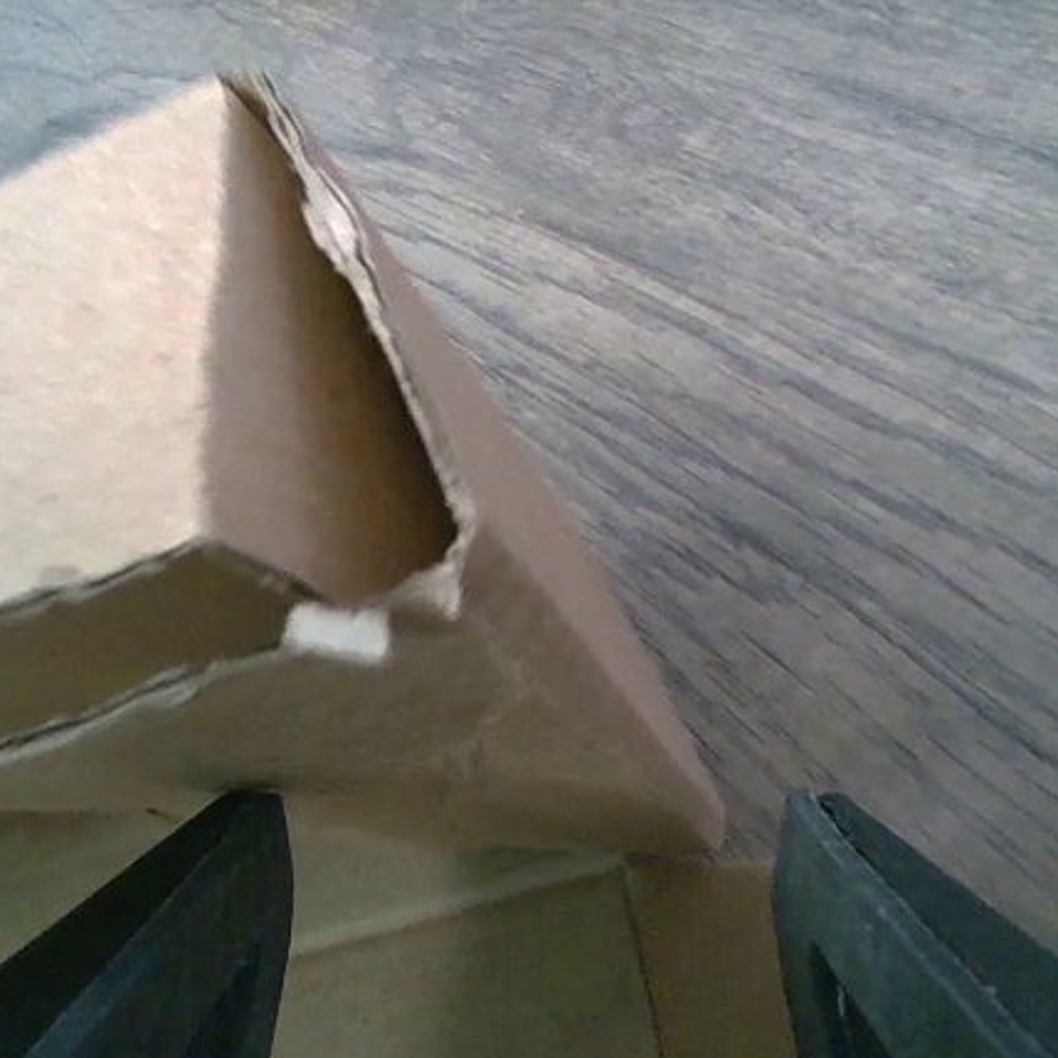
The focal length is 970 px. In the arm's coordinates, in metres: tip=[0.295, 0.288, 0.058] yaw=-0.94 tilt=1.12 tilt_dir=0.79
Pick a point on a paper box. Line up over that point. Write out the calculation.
Paper box: pixel (134, 509)
Where the gripper would land: (531, 850)
Offset right in the picture: about -0.005 m
Offset up in the picture: about 0.002 m
Picture right, in the arm's axes = (cos(yaw), sin(yaw)) = (cos(-0.94), sin(-0.94)) = (0.590, -0.808)
Picture up, in the arm's axes = (-sin(yaw), cos(yaw)) = (0.808, 0.590)
Move = offset right * picture right + offset up * picture up = -0.005 * (0.590, -0.808) + 0.002 * (0.808, 0.590) = (-0.001, 0.005) m
New position = tip + move = (0.295, 0.288) + (-0.001, 0.005) = (0.294, 0.293) m
Distance to move = sqrt((-0.001)^2 + 0.005^2) = 0.005 m
Already lined up (within 0.02 m)? 0.005 < 0.02, so yes
